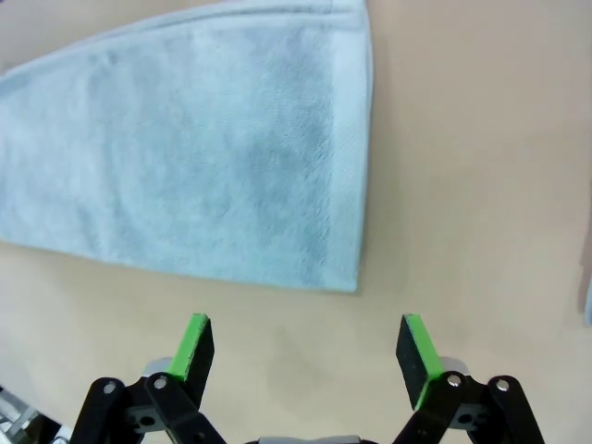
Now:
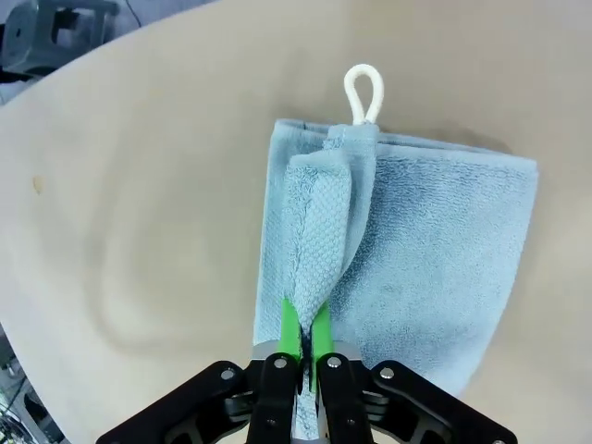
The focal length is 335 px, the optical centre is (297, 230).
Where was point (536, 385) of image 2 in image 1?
[311, 343]
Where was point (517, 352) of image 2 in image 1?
[266, 289]
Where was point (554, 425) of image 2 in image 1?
[365, 410]
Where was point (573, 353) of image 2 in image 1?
[356, 312]
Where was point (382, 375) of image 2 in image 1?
on the gripper
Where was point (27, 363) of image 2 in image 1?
out of view
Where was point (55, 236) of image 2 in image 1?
out of view
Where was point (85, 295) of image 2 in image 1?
out of view
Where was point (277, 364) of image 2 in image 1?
on the gripper
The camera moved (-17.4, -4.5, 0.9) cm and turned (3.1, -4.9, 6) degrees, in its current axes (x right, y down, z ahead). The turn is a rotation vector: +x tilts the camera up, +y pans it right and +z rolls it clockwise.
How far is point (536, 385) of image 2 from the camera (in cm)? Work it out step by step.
In image 1: (311, 343)
Lens distortion: too large to triangulate
Depth ~ 22.0 cm
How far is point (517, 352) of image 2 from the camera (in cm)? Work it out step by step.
In image 1: (266, 289)
Lens distortion: too large to triangulate
Depth ~ 21.5 cm
